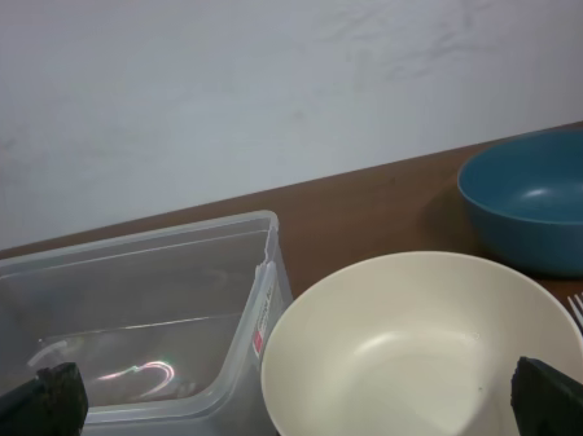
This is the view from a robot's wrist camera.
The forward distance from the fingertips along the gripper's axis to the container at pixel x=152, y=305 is 27 cm.
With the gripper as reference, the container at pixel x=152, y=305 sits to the left.
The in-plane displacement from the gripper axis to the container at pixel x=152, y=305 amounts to 14 cm left and 17 cm down.
